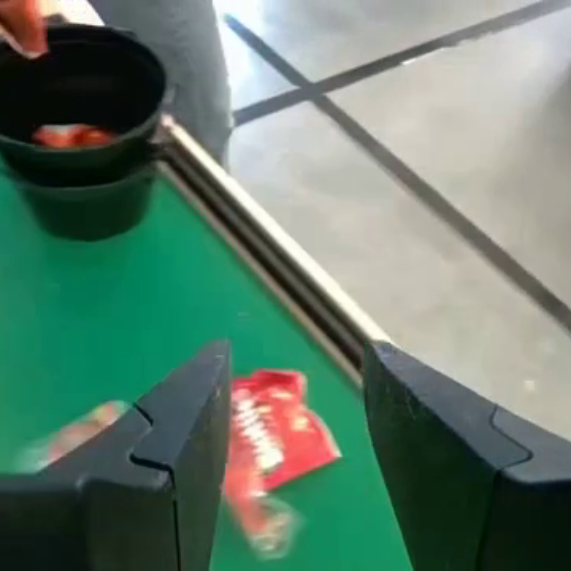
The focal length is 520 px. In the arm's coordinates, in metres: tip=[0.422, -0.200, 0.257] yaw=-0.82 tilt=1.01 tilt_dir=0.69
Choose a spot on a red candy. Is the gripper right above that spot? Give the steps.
Red candy: at (267, 432)
Where the gripper would land: (235, 564)
Error right in the image ≈ 0.019 m
Error up in the image ≈ 0.078 m
Image right, in the arm's axes = (cos(yaw), sin(yaw)) = (cos(-0.82), sin(-0.82)) = (0.682, -0.731)
Image up, in the arm's axes = (-sin(yaw), cos(yaw)) = (0.731, 0.682)
Move = error right * image right + error up * image up = 0.019 * (0.682, -0.731) + 0.078 * (0.731, 0.682) = (0.070, 0.039) m
New position = tip + move = (0.422, -0.200) + (0.070, 0.039) = (0.492, -0.161) m
Length of the move = sqrt(0.070^2 + 0.039^2) = 0.080 m
Lined up (within 0.02 m)? 0.080 >= 0.02, so no
